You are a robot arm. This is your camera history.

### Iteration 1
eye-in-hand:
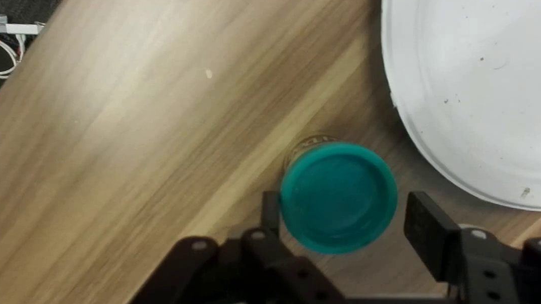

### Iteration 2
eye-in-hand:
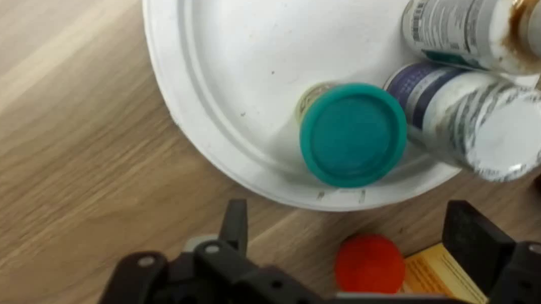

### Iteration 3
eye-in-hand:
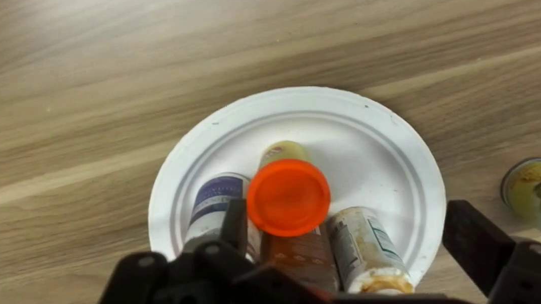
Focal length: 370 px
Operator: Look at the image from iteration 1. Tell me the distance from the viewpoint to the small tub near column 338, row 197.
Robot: I'd estimate 161 mm.
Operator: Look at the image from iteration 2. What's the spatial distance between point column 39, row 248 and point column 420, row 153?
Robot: approx 243 mm
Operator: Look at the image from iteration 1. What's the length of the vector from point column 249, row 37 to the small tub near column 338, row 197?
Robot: Estimated: 93 mm.
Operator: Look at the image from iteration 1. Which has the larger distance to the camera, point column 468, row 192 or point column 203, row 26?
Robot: Farther: point column 468, row 192
